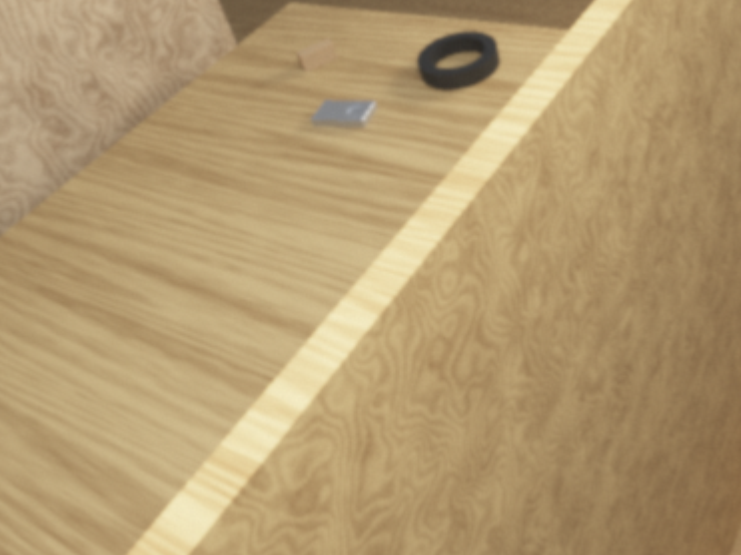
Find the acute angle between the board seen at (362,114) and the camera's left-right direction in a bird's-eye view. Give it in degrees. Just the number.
24
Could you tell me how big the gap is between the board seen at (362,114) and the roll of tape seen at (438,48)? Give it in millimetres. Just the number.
74
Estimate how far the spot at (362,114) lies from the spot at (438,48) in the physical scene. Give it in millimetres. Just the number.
156
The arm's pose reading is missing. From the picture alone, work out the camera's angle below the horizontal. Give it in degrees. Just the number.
42
